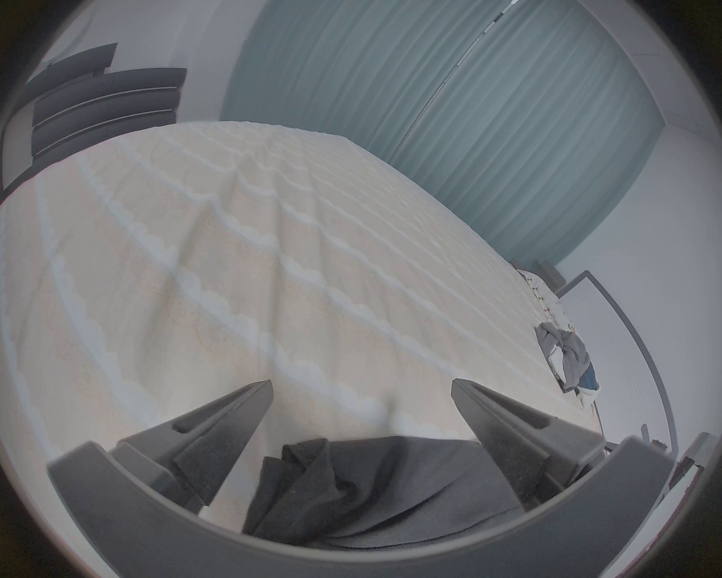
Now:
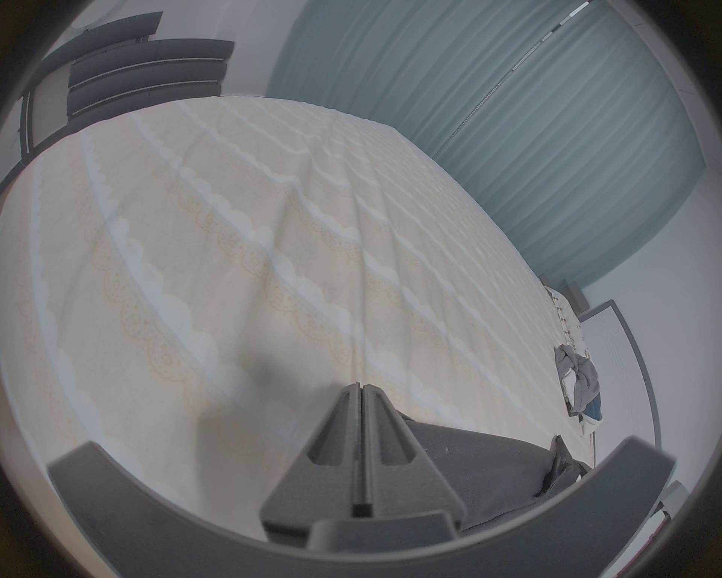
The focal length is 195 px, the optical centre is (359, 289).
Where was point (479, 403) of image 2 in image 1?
[442, 405]
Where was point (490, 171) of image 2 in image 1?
[446, 166]
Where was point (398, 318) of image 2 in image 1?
[321, 322]
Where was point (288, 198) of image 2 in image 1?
[204, 215]
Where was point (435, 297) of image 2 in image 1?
[374, 294]
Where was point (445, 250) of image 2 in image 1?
[390, 245]
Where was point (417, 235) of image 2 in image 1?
[356, 233]
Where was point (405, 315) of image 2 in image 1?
[332, 318]
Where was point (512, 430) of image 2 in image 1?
hidden
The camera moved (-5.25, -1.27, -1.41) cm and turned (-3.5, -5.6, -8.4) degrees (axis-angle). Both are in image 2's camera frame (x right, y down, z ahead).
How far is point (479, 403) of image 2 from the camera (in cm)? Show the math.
In image 1: (442, 405)
Lens distortion: too large to triangulate
Estimated depth: about 17.2 cm
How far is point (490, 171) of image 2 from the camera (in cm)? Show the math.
In image 1: (446, 166)
Lens distortion: too large to triangulate
Estimated depth: about 104.1 cm
